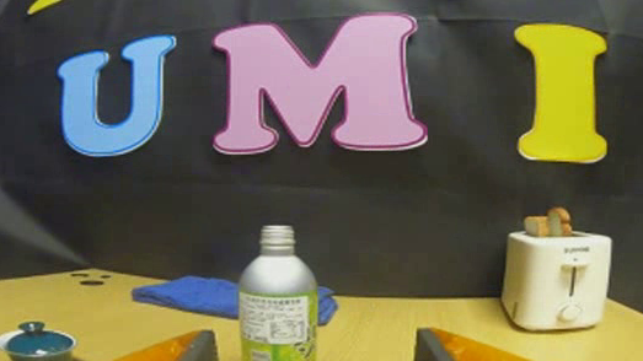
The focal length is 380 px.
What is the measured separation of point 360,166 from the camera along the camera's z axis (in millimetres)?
618

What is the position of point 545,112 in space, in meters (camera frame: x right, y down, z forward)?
(0.384, -0.143, 0.541)

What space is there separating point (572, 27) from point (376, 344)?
0.71 m

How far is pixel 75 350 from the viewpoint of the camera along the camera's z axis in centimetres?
30.5

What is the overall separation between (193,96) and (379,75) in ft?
1.14

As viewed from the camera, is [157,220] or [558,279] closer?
[558,279]

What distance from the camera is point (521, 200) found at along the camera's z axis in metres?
0.56

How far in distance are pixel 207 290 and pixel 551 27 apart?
83.2 centimetres

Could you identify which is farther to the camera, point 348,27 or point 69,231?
point 69,231

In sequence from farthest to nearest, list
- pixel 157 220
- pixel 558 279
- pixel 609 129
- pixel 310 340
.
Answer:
pixel 157 220 → pixel 609 129 → pixel 558 279 → pixel 310 340

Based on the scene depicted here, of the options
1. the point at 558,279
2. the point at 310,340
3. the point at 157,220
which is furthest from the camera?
the point at 157,220

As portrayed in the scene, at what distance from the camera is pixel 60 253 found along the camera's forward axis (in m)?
0.74

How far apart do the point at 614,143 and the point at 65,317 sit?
0.97m

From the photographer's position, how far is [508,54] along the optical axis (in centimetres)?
54.8

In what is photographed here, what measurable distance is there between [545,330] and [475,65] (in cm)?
48.2

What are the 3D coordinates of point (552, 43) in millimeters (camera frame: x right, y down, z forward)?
(420, -297, 524)

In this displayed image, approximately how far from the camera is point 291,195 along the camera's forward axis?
644mm

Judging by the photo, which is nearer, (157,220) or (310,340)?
(310,340)

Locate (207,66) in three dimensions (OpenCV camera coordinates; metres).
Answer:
(-0.215, -0.252, 0.659)

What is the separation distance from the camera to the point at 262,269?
10.81 inches

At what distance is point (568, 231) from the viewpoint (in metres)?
0.47

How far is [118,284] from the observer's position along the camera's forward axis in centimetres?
64.4

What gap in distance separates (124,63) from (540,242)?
0.86 metres
